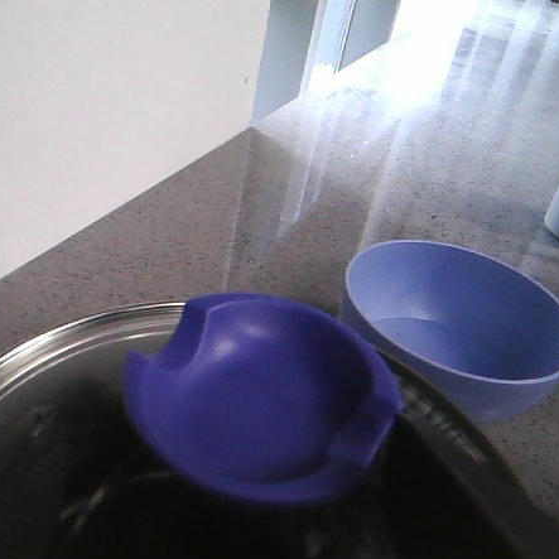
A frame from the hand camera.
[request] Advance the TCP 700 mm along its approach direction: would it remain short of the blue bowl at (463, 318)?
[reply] no
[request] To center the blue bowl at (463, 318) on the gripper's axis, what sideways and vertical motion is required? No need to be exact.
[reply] right: 176 mm, down: 117 mm
